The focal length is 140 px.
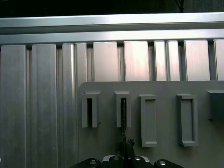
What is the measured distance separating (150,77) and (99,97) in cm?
7.0

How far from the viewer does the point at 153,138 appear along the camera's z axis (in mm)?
159

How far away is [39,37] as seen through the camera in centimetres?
17.6

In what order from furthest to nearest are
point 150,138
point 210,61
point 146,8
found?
point 146,8
point 210,61
point 150,138

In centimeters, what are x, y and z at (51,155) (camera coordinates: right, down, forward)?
(-7.5, 8.7, 17.1)

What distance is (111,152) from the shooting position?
6.59 inches

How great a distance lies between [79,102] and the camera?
0.553 ft

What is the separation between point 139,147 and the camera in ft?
0.548

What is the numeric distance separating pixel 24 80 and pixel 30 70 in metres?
0.015

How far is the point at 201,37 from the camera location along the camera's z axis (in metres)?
0.180

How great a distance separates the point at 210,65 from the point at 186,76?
0.037m

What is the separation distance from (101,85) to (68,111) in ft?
0.172

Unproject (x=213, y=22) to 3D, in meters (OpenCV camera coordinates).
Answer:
(0.134, -0.084, 0.182)

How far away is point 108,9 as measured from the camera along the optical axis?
1.017 metres

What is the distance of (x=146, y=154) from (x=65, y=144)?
101mm

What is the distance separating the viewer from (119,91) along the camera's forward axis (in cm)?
16.9

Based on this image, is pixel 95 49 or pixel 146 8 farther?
pixel 146 8

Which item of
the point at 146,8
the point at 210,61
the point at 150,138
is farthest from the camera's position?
the point at 146,8

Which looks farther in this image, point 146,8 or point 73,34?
point 146,8

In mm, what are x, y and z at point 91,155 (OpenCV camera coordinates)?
(-24, 84, 167)

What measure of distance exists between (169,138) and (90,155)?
9.9 centimetres

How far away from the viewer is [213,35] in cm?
18.1
